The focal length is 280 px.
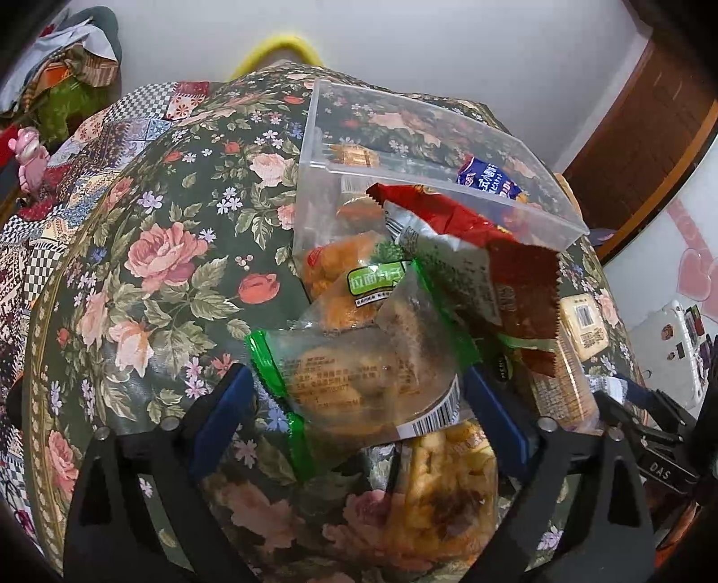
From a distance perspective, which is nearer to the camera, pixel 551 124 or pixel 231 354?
pixel 231 354

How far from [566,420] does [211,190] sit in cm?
29.4

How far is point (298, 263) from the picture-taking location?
185mm

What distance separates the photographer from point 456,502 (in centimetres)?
8.6

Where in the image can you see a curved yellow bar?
[281,40]

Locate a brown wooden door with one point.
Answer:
(642, 120)

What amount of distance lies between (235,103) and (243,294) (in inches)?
11.78

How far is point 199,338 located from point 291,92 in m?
0.342

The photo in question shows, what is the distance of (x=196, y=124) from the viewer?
0.757ft

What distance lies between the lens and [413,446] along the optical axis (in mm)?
111

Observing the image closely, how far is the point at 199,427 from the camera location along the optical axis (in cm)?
6.4

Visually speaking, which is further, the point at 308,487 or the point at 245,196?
the point at 245,196

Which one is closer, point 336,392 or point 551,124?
point 336,392

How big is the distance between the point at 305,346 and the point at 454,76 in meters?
1.624

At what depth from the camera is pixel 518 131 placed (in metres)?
1.425

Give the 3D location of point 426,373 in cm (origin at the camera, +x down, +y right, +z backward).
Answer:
(3.1, 2.4, -9.7)

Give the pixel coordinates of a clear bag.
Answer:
(359,385)

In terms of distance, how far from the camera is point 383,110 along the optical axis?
236 mm

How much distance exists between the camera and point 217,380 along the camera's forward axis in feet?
0.436

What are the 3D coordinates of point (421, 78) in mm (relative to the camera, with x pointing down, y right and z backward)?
(-1112, 321, -1110)
